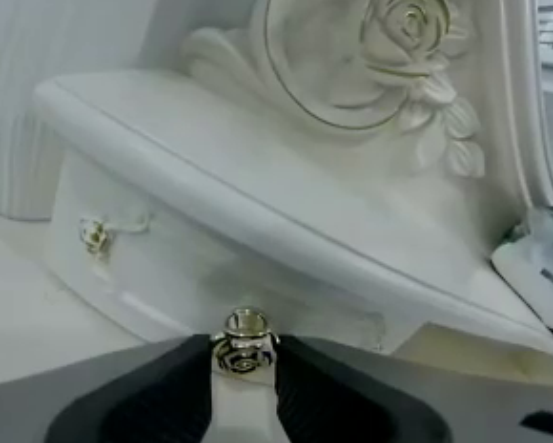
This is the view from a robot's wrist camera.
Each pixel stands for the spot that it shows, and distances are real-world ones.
Straight-line distance, the point at (x=464, y=16) to the point at (x=14, y=102): 27.6 centimeters.
From where the picture was taken, the point at (x=323, y=140) is about 20.1 centimeters away.
A straight line from the point at (x=323, y=140) to the point at (x=256, y=249) would be 14.2 centimeters long.
Measured from the camera, the point at (x=88, y=155) is 7.1 centimeters away.
When the point at (x=464, y=16) and the point at (x=485, y=186) are compared by distance to the camera, the closer is the point at (x=464, y=16).
